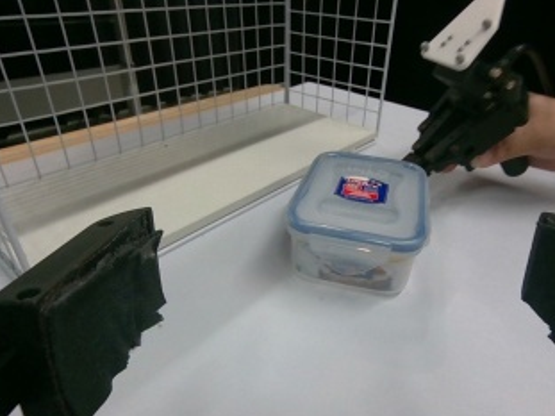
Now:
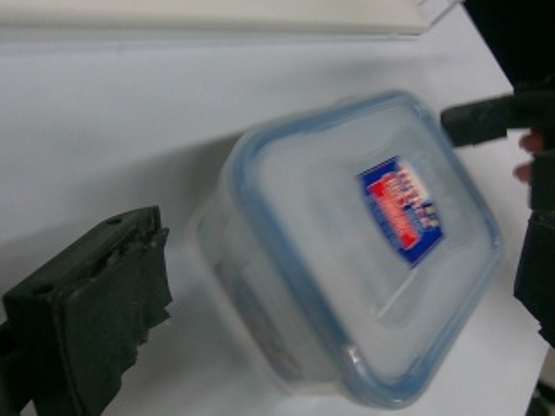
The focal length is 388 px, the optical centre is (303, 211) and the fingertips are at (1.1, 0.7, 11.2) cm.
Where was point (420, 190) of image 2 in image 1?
[362, 179]
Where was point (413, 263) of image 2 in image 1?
[383, 201]
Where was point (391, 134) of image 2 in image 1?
[332, 171]
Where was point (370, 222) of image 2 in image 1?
[354, 202]
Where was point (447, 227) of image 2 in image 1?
[386, 181]
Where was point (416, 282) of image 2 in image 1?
[391, 206]
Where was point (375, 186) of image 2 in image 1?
[344, 191]
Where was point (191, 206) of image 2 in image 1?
[287, 262]
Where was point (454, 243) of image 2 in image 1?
[395, 183]
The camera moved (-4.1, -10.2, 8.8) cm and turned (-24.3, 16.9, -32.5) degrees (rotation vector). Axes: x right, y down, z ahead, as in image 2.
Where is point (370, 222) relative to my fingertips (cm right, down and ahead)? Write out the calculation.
Same point in image 1: (354, 202)
Lens distortion: small
With the camera's turn undone = (354, 202) rotated by (24.3, -16.9, 32.5) degrees = (289, 33)
Shift in y = 33 - 222 = -189 px
Pixels from centre = 33 - 211 = -178 px
Depth = (focal length × move down - pixels from centre × move ahead) / shift = (388 × (-10.2) - (-178) × 8.8) / (-189) = (-3957.6 - (-1566.4)) / (-189) = -2391.2 / (-189) = 12.7 cm
Right of the camera = (x - centre x) × depth / focal length = (370 - 303) × 12.7 / 388 = 2.2 cm
Down from the camera = (y - centre y) × depth / focal length = (222 - 211) × 12.7 / 388 = 0.4 cm
Offset = (right, down, depth) - fingertips = (2.2, 0.4, 12.7) - (1.1, 0.7, 11.2) = (1.1, -0.3, 1.5) cm
Between the fingers? maybe
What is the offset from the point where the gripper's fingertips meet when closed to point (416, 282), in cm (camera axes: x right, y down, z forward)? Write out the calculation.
Same point in image 1: (391, 206)
Lens distortion: small
With the camera's turn undone = (391, 206) rotated by (24.3, -16.9, 32.5) degrees = (318, 61)
Shift in y = 61 - 282 = -221 px
Pixels from centre = 61 - 211 = -150 px
Depth = (focal length × move down - pixels from centre × move ahead) / shift = (388 × (-10.2) - (-150) × 8.8) / (-221) = (-3957.6 - (-1320)) / (-221) = -2637.6 / (-221) = 11.9 cm
Right of the camera = (x - centre x) × depth / focal length = (416 - 303) × 11.9 / 388 = 3.5 cm
Down from the camera = (y - centre y) × depth / focal length = (282 - 211) × 11.9 / 388 = 2.2 cm
Offset = (right, down, depth) - fingertips = (3.5, 2.2, 11.9) - (1.1, 0.7, 11.2) = (2.4, 1.5, 0.7) cm
Between the fingers? maybe
